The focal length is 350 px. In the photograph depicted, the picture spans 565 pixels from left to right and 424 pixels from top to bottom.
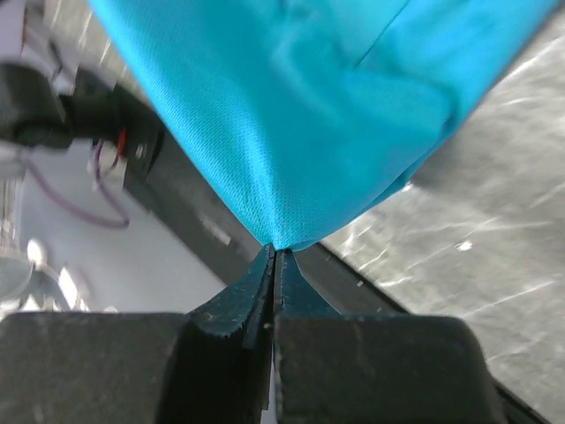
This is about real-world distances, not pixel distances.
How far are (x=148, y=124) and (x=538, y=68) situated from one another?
15.48 inches

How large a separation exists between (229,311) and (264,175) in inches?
3.07

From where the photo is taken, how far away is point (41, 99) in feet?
1.186

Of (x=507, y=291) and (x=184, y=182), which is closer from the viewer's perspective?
(x=507, y=291)

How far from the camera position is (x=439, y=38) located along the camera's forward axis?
9.18 inches

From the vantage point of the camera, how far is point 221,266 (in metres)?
0.399

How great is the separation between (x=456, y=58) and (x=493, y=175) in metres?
0.083

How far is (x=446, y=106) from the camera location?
0.763 ft

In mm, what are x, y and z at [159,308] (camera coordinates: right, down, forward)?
(-186, 140, 492)

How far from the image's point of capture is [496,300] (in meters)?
0.250

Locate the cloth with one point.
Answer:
(291, 115)

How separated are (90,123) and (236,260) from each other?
0.810 ft

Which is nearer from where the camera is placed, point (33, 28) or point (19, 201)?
point (33, 28)

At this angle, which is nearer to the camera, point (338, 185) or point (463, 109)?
point (338, 185)

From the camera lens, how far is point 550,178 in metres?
0.220

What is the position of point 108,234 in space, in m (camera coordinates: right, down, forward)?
(-0.283, 0.038, 0.538)

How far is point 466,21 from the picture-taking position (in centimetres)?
22.4

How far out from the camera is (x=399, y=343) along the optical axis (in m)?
0.032
